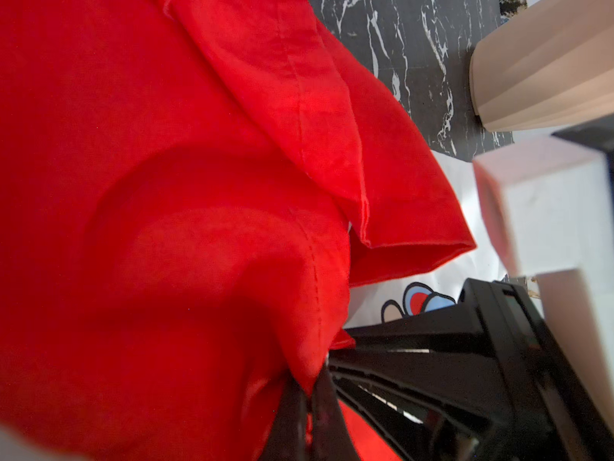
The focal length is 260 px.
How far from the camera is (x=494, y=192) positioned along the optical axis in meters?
0.063

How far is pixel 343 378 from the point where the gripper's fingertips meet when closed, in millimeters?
30

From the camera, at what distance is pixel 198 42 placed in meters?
0.091

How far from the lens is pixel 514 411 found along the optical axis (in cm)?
8.3

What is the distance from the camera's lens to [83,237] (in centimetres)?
8.0

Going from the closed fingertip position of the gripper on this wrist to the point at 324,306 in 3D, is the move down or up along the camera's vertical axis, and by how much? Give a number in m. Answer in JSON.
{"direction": "up", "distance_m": 0.025}

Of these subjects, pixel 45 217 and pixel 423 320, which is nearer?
pixel 45 217

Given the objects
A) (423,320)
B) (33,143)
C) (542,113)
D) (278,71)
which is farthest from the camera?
(542,113)

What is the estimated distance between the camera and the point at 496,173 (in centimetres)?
6.4

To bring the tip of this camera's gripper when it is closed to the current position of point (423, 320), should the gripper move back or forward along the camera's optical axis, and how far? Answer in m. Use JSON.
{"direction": "forward", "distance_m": 0.023}

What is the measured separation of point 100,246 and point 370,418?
11.7 centimetres

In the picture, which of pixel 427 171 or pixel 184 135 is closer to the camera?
pixel 184 135

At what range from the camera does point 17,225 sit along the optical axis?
2.81 inches

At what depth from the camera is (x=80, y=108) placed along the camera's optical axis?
78mm

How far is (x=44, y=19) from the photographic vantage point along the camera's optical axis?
0.073 metres

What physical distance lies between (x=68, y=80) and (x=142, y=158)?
27 millimetres

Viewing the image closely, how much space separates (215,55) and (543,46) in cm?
31.3

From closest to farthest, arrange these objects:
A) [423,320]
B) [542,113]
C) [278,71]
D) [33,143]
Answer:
[33,143] → [278,71] → [423,320] → [542,113]

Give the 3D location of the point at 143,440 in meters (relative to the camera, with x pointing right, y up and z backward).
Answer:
(-0.053, -0.063, -0.086)

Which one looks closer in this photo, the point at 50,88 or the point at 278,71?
the point at 50,88

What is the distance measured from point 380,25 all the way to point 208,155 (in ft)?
0.578

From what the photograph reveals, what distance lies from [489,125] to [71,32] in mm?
380

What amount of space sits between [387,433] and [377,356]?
27 mm

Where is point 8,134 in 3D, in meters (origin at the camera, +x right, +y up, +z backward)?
(-0.080, 0.024, -0.069)

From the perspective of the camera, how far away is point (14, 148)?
0.070 metres

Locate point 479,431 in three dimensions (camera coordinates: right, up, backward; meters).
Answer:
(0.059, -0.064, -0.088)

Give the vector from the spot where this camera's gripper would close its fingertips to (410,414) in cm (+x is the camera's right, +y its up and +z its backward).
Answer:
(4.2, -2.4, -1.3)
